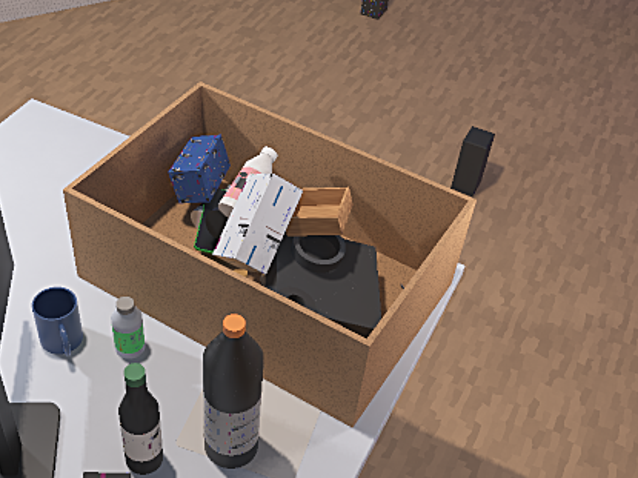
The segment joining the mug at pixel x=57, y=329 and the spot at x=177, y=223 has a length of 0.39 metres.
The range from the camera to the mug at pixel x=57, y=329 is 1.45 metres.
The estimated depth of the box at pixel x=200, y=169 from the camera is 1.64 metres.
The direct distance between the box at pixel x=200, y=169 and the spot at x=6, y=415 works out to 0.60 metres.
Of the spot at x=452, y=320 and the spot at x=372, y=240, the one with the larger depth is the spot at x=452, y=320.
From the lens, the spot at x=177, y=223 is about 1.75 metres away.
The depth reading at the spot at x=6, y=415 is 1.25 metres.
